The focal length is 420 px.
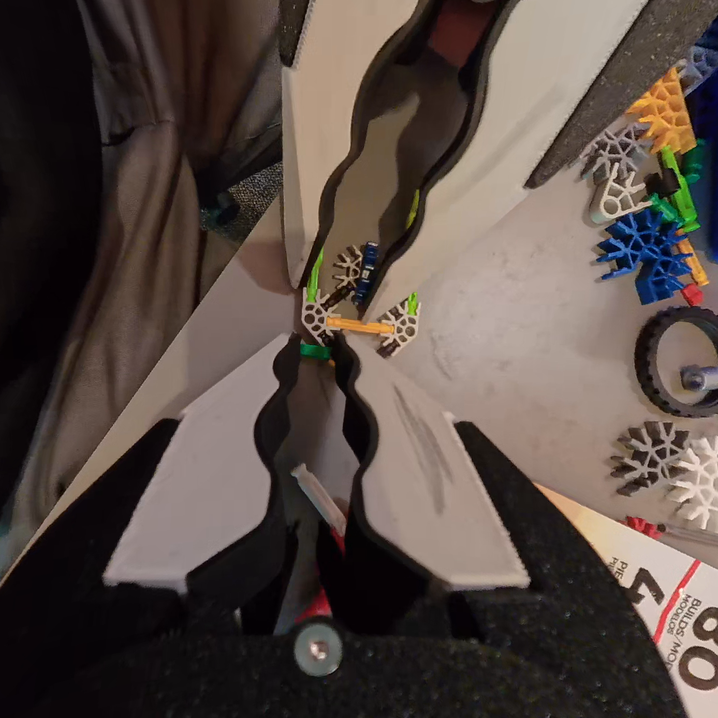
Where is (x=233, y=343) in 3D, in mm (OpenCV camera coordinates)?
(-46, -5, 148)

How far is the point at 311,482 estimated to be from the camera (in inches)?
5.61

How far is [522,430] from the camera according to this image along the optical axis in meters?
0.168

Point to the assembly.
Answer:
(357, 325)

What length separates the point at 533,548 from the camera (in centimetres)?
6.9

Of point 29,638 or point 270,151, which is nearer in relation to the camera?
point 29,638

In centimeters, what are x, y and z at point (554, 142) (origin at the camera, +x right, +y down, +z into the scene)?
(4.7, -5.3, 11.1)

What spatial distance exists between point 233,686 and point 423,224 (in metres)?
0.114

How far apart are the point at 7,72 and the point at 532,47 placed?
17.0 centimetres

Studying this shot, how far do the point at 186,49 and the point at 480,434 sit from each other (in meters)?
0.278

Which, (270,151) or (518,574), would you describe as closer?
(518,574)

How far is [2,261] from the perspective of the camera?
0.434 feet

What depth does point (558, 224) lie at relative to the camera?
7.20 inches

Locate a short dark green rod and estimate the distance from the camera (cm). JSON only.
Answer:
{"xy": [315, 350], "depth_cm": 14.9}

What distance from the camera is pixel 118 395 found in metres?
0.190

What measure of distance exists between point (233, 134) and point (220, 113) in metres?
0.022

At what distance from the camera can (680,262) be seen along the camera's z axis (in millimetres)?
186

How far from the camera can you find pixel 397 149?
17.2 cm
